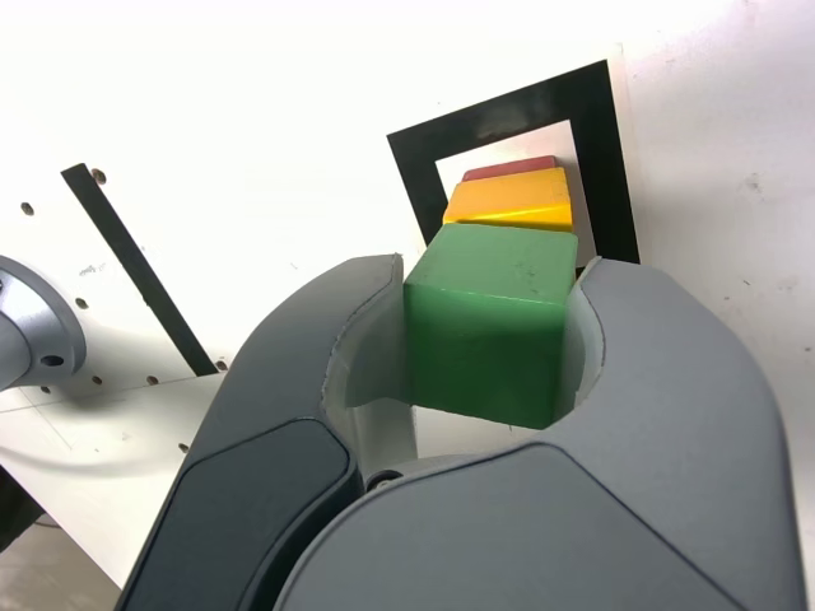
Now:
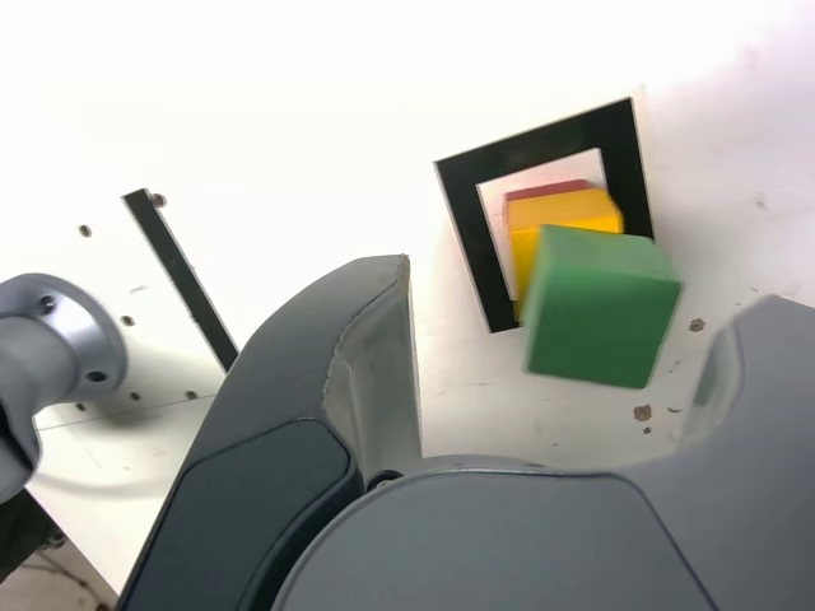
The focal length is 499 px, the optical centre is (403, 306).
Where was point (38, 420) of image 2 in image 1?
[4, 402]
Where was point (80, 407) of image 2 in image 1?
[45, 390]
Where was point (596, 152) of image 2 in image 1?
[567, 124]
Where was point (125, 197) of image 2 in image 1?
[64, 173]
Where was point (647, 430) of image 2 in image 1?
hidden
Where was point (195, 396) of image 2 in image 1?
[157, 381]
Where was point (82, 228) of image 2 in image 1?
[24, 206]
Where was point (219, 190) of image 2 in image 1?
[161, 165]
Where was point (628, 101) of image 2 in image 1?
[603, 64]
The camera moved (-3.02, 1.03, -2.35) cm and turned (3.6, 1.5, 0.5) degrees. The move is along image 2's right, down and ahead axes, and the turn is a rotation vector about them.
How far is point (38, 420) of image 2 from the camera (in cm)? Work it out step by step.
In image 1: (4, 402)
Lens distortion: small
Without the rotation = (4, 402) rotated by (-3.6, -1.5, -0.5) degrees = (-23, 441)
Parallax in x = -23 - 38 = -61 px
Pixels from centre = -23 - 403 = -426 px
Depth = (focal length * move right - pixels from centre * move ahead) / parallax = (499 * (-3.02) - (-426) * (-2.35)) / (-61) = (-1506.98 - 1001.1) / (-61) = -2508.08 / (-61) = 41.1 cm
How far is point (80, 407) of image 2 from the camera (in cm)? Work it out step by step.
In image 1: (45, 390)
Lens distortion: small
Without the rotation = (45, 390) rotated by (-3.6, -1.5, -0.5) degrees = (21, 428)
Parallax in x = 21 - 80 = -59 px
Pixels from centre = 21 - 403 = -382 px
Depth = (focal length * move right - pixels from centre * move ahead) / parallax = (499 * (-3.02) - (-382) * (-2.35)) / (-59) = (-1506.98 - 897.7) / (-59) = -2404.68 / (-59) = 40.8 cm
